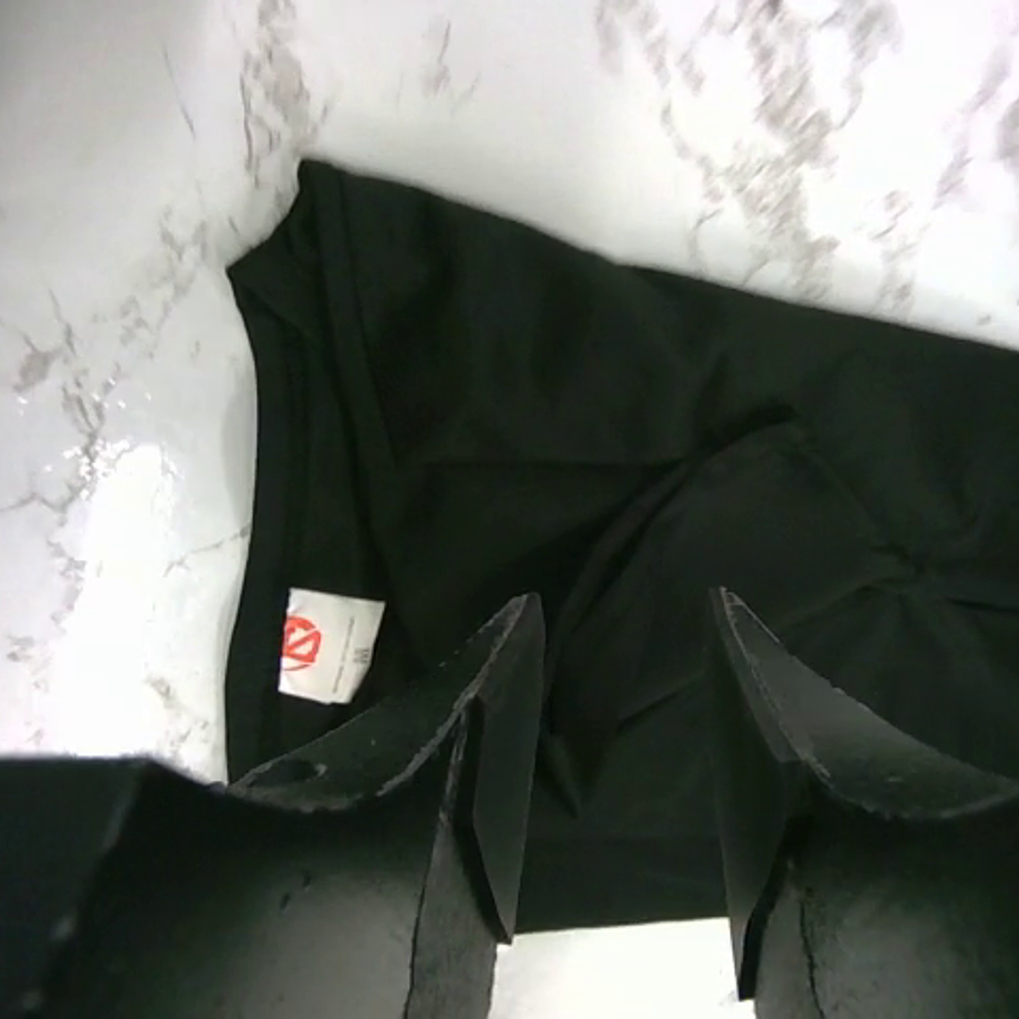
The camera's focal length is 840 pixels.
Depth reading at the black cloth at 1015,550, in centimetres? Digits only.
Answer: 32.6
The small white tag at 327,627 width, in centimetres? Digits only.
Answer: 2.3
please estimate depth for the small white tag at 327,627
(Unit: centimetres) Digits only.
Answer: 23.1
